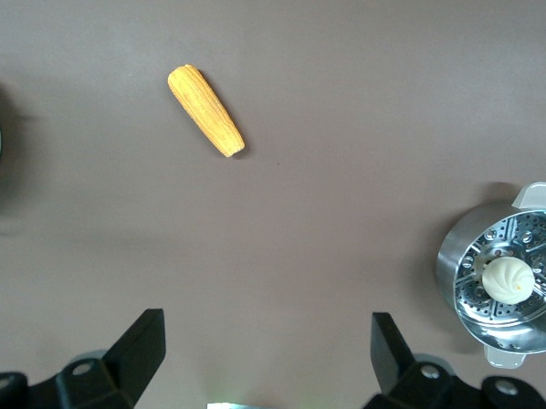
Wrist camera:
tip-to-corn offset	137 millimetres left, 163 millimetres up and 389 millimetres forward
